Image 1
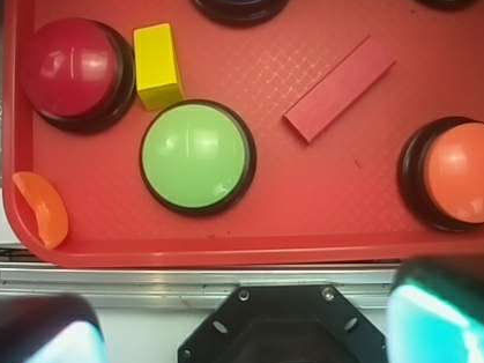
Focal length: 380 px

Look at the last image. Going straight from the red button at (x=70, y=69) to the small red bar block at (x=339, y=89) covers 19.4 centimetres.
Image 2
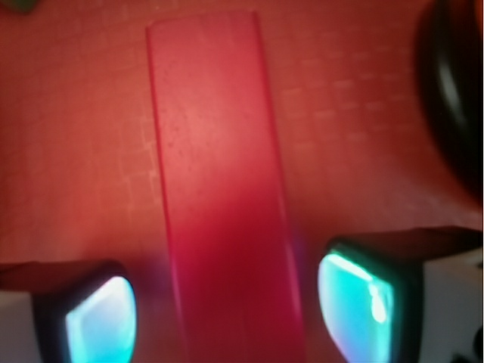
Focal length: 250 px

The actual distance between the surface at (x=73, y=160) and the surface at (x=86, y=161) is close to 0.5 centimetres.
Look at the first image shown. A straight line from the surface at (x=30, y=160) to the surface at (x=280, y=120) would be 19.6 centimetres long.
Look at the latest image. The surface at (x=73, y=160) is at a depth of 9.1 centimetres.
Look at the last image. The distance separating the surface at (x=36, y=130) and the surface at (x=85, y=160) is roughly 2.5 centimetres.
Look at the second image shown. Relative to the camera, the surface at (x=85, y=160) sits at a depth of 9.0 centimetres.
